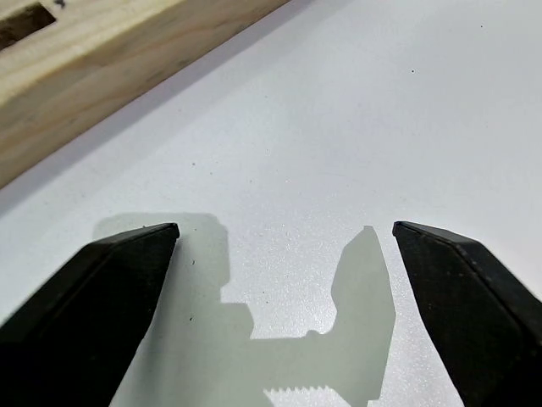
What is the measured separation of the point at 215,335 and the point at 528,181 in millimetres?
175

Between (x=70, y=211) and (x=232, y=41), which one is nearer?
(x=70, y=211)

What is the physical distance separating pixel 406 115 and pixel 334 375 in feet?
0.439

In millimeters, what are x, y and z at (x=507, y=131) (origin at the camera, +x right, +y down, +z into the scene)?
(131, -49, 148)

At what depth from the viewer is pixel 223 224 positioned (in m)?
0.112

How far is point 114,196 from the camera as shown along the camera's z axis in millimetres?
111

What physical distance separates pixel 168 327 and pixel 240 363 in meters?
0.030

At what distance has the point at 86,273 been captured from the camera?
58 millimetres

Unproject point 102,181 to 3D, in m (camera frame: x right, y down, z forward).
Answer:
(-0.077, -0.015, 0.112)

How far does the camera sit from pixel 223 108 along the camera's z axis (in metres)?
0.131

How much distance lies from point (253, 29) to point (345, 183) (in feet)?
0.355

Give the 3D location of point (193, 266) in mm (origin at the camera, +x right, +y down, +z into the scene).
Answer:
(-35, 20, 104)

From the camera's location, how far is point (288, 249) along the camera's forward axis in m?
0.112

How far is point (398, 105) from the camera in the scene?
0.476 feet

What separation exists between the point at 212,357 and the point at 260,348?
0.018 m

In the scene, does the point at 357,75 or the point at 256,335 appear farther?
the point at 357,75

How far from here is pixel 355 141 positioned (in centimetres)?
13.4

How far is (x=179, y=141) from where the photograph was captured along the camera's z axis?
0.123m

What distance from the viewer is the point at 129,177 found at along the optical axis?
0.114 metres

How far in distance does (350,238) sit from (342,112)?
70 millimetres
